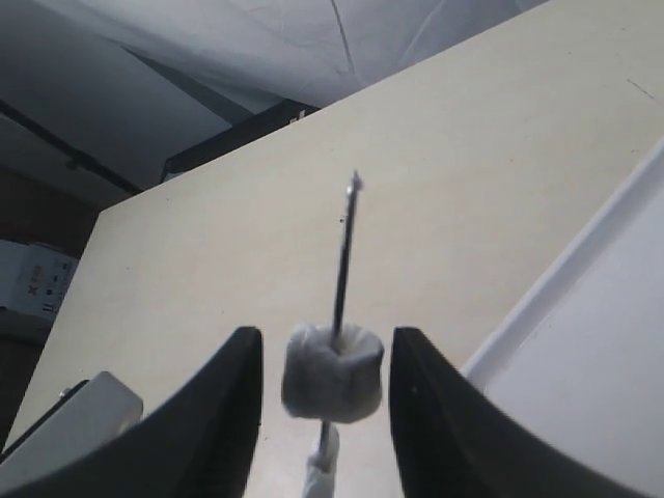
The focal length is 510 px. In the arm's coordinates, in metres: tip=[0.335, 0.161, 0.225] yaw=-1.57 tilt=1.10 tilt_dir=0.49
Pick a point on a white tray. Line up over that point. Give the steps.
White tray: at (573, 363)
Going straight down, the gripper lands at: (342, 367)
Gap right in the image ≈ -0.017 m, ignoring height (the point only appears right of the landing spot because of the viewpoint)
Gap up in the image ≈ 0.058 m
Image right, in the arm's axes = (cos(yaw), sin(yaw)) = (cos(-1.57), sin(-1.57)) = (0.001, -1.000)
Image up, in the arm's axes = (-sin(yaw), cos(yaw)) = (1.000, 0.001)
Move = gap right × image right + gap up × image up = -0.017 × (0.001, -1.000) + 0.058 × (1.000, 0.001) = (0.058, 0.017) m
Target = tip + move = (0.335, 0.161) + (0.058, 0.017) = (0.393, 0.178) m
Distance to move = √(0.058² + 0.017²) = 0.060 m
Already lined up (within 0.02 m)? 0.060 ≥ 0.02, so no
